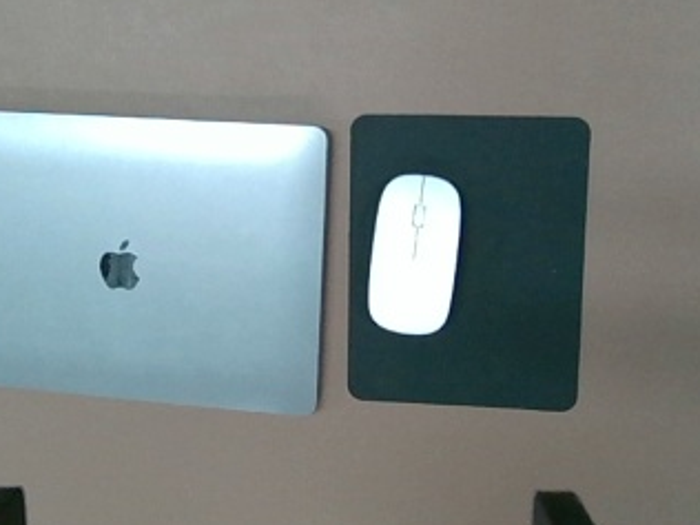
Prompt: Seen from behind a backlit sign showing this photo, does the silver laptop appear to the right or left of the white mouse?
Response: right

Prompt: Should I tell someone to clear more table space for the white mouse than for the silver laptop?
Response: no

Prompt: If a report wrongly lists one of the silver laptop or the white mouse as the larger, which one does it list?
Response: the white mouse

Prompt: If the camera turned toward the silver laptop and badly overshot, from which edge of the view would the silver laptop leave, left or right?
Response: right

